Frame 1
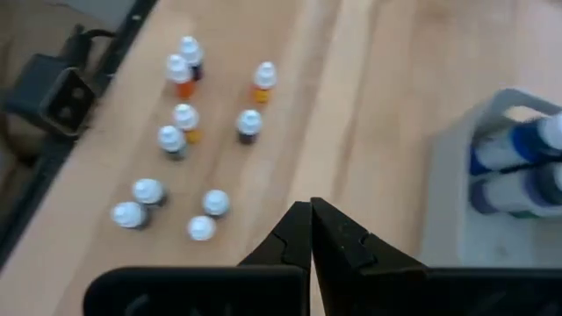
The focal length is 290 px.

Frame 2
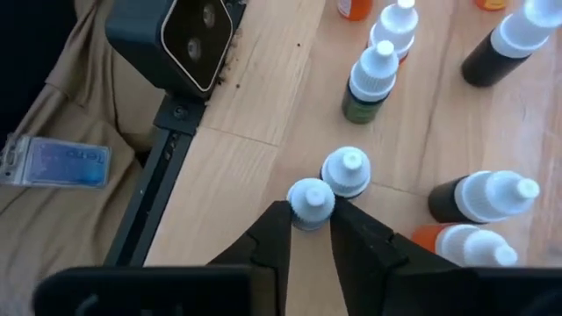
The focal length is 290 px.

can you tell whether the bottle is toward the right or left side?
right
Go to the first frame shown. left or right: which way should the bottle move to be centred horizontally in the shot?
left
